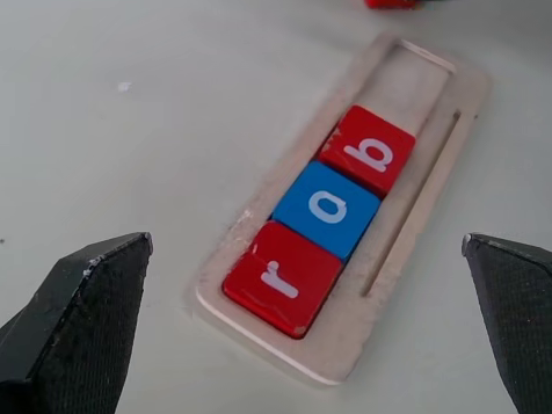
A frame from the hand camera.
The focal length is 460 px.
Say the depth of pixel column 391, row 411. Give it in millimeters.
137mm.

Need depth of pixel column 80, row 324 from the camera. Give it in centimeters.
6.6cm.

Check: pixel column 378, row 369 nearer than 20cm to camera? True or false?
True.

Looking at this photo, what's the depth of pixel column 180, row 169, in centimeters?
16.6cm.

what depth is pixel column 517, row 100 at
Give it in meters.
0.208m.

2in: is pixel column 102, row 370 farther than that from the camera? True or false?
True.

